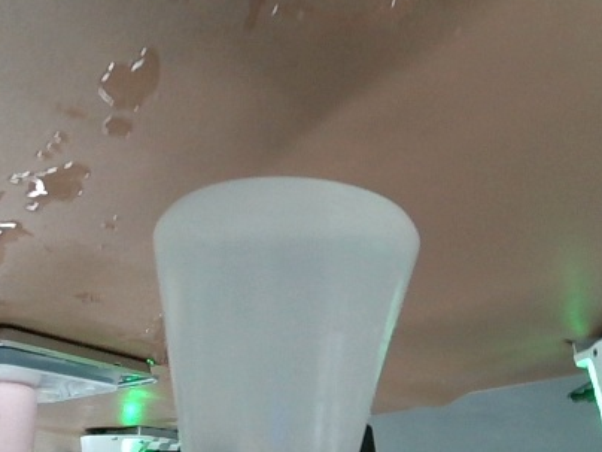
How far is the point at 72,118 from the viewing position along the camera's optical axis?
25.3cm

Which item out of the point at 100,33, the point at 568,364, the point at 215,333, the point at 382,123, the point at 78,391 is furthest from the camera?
the point at 568,364

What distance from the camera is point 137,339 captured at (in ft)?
1.875

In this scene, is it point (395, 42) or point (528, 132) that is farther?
point (528, 132)

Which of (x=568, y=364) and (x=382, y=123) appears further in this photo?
(x=568, y=364)

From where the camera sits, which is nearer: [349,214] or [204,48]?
[349,214]

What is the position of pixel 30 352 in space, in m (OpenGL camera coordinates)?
(-0.243, -0.114, -0.523)

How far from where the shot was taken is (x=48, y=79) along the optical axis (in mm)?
232

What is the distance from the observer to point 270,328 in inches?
4.63

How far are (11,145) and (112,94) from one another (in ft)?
0.224

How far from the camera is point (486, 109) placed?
24.4cm

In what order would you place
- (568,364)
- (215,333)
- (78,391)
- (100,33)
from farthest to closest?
1. (568,364)
2. (78,391)
3. (100,33)
4. (215,333)

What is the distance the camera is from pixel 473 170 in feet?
0.948

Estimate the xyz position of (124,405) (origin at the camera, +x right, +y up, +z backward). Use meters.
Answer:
(-0.288, -0.293, -0.944)

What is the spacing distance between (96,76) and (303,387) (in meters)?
0.166

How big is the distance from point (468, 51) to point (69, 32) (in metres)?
0.145

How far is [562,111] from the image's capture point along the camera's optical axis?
0.803 ft

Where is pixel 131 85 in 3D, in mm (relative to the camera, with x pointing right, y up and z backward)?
(-67, 56, -234)

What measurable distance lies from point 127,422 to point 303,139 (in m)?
1.034

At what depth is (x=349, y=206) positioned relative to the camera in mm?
129

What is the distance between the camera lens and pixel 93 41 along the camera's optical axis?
212mm

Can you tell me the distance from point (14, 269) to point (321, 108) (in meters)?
0.277

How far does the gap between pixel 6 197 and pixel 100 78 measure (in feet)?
0.410
